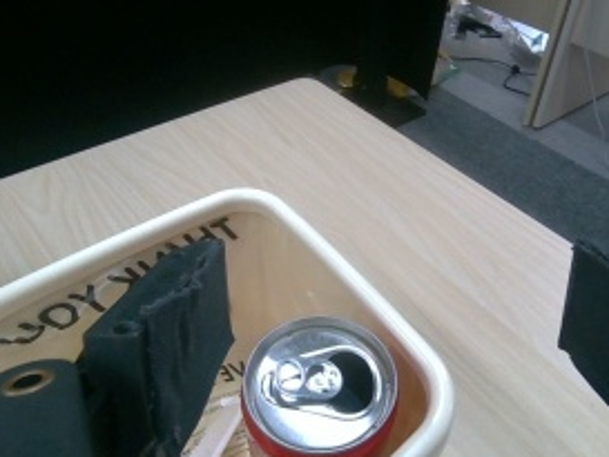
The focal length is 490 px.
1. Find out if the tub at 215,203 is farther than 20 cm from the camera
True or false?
true
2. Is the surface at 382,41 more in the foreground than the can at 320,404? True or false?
false
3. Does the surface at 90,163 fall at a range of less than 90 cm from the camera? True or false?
true
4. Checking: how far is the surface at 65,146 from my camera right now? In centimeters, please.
about 106.6 cm
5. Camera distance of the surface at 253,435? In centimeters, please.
about 16.7 cm
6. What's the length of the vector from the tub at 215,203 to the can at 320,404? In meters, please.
about 0.119 m
